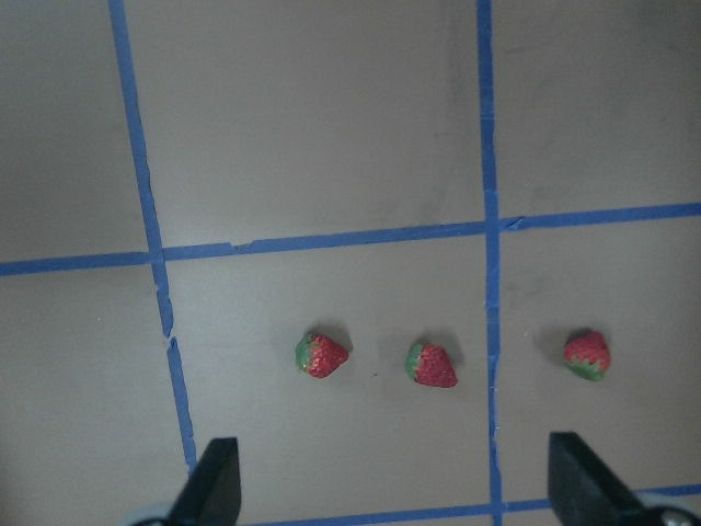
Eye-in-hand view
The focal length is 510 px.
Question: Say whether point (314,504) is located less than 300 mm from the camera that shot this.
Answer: no

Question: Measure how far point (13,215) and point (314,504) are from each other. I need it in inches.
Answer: 12.4 in

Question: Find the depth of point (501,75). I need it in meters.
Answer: 0.345 m

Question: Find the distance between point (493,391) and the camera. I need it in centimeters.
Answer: 39.7 cm

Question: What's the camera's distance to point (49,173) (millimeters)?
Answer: 351 mm

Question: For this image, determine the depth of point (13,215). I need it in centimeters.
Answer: 35.6 cm

